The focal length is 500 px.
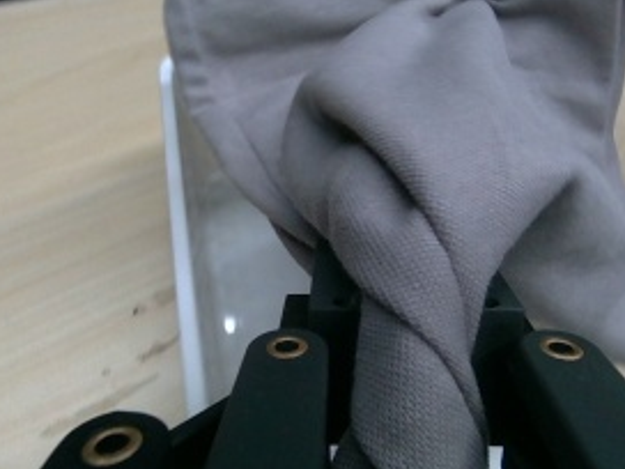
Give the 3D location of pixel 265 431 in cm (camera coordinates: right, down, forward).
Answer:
(-0.5, 2.2, 5.7)

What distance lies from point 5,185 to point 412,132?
0.280 meters

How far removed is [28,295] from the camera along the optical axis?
0.247 metres

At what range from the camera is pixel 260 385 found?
65mm

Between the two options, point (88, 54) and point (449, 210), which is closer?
point (449, 210)

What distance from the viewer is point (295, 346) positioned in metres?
0.075

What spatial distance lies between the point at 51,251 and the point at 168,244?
5.7 cm

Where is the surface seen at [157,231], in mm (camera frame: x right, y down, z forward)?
(-84, -2, 277)

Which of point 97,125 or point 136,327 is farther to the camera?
point 97,125

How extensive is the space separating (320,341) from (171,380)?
0.171 m

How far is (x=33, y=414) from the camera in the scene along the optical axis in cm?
21.2

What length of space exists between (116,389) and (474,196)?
0.196m

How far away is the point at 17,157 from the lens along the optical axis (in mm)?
302

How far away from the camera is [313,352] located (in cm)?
7.2

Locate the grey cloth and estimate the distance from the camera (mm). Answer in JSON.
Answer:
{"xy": [414, 224], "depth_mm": 74}

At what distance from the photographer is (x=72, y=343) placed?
233 millimetres

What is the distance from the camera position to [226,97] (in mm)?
147

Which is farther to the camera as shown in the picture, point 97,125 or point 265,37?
point 97,125
